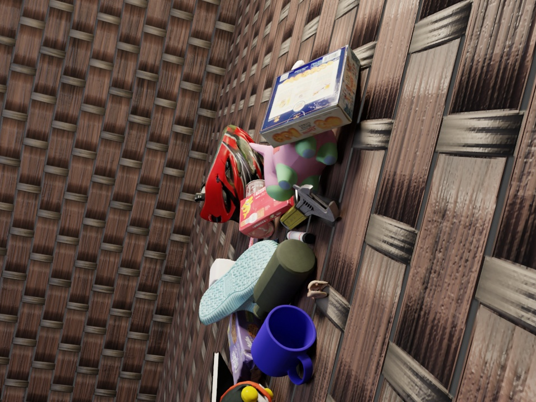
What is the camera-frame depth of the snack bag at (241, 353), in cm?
106.5
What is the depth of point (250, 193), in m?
1.137
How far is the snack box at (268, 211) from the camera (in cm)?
108.1
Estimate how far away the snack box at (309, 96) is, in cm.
81.2
